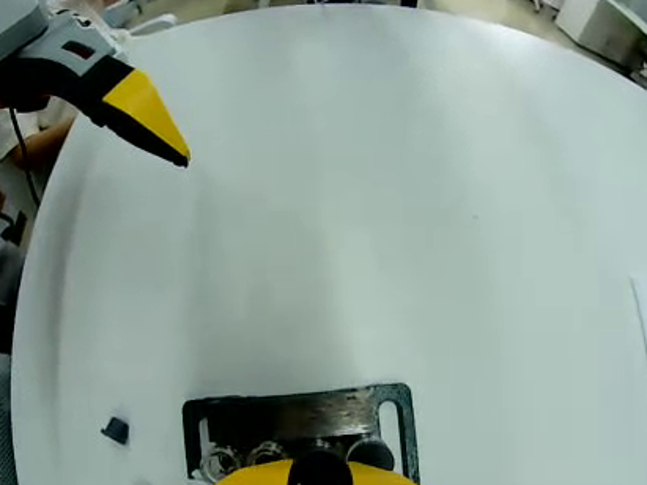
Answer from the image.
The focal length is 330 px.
**Question:** depth from camera for the dark metal vise at (296, 414)
Reply in plain English.
**Answer:** The estimated depth of the dark metal vise at (296, 414) from the camera is 0.138 m.

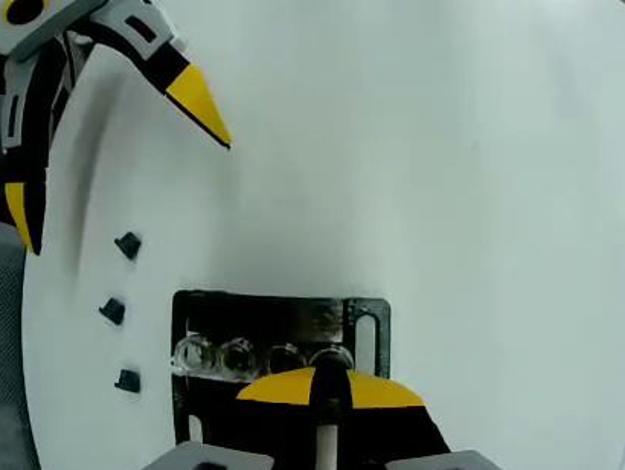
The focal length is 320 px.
**Question:** depth from camera for pixel (418, 359)
Reply in plain English.
**Answer:** The estimated depth of pixel (418, 359) from the camera is 0.187 m.

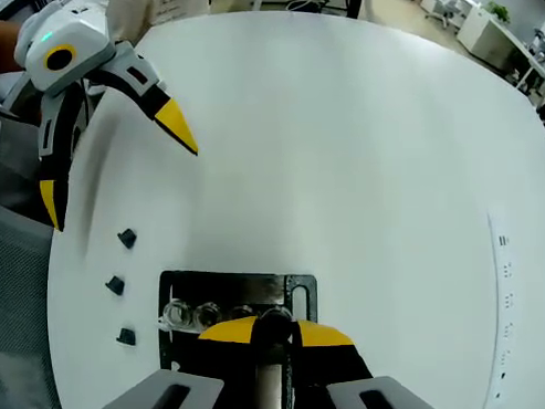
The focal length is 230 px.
**Question:** depth from camera for the dark vise at (238, 285)
Reply in plain English.
**Answer:** The estimated depth of the dark vise at (238, 285) from the camera is 0.152 m.

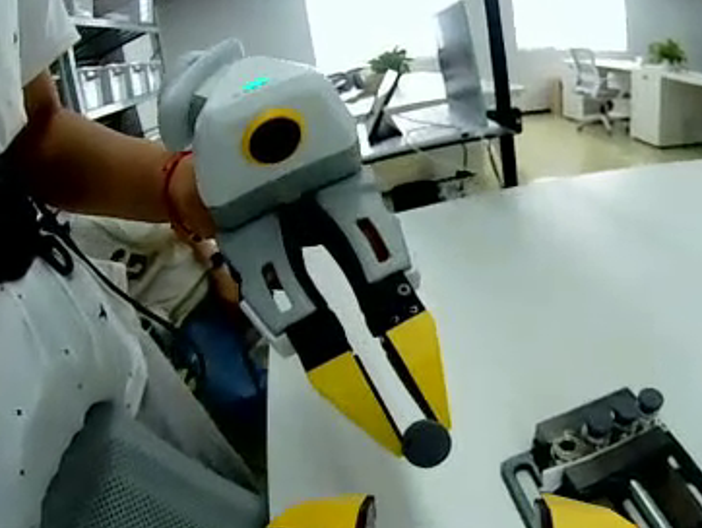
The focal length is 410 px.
**Question:** depth from camera for pixel (596, 134)
Reply in plain English.
**Answer:** The estimated depth of pixel (596, 134) from the camera is 3.413 m.

